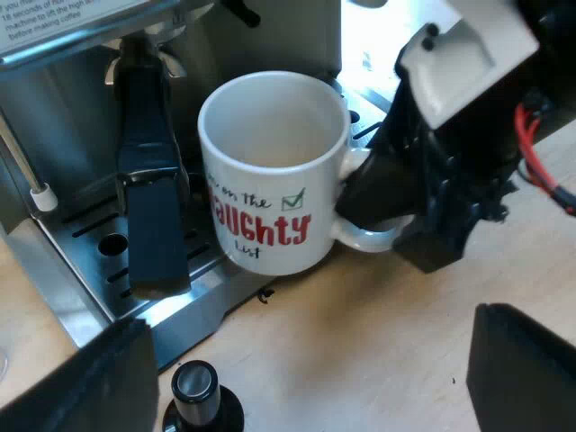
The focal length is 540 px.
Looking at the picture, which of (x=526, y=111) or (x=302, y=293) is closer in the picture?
(x=526, y=111)

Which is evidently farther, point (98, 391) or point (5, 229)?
point (5, 229)

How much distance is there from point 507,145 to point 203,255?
0.207 m

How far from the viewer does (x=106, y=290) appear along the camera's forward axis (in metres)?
0.341

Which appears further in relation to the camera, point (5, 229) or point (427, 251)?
point (5, 229)

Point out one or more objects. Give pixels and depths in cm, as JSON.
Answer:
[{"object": "holder", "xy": [148, 198], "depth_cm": 20.7}, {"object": "black-knobbed tamper", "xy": [200, 396], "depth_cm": 28.8}, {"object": "white mug", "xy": [270, 171], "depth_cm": 26.4}, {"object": "wooden table", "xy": [360, 333], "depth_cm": 39.4}, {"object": "drip tray", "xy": [99, 243], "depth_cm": 36.4}, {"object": "espresso machine", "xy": [72, 108], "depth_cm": 34.2}]

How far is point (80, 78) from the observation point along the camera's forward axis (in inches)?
13.09

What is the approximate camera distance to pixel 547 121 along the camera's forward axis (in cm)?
20.9

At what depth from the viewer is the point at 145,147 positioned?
0.219 meters

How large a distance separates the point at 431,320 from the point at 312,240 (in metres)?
0.139

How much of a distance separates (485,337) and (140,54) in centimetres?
21.0

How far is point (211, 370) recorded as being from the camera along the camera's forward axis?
0.974 ft

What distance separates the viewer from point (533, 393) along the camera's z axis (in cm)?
9.3

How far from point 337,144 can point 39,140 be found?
0.188 m

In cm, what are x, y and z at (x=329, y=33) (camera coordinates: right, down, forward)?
(3.0, -16.9, 47.3)

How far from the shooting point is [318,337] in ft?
1.281

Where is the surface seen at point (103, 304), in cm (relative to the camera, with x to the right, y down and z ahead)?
(-11.7, 4.6, 33.5)

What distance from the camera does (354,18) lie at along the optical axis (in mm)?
677
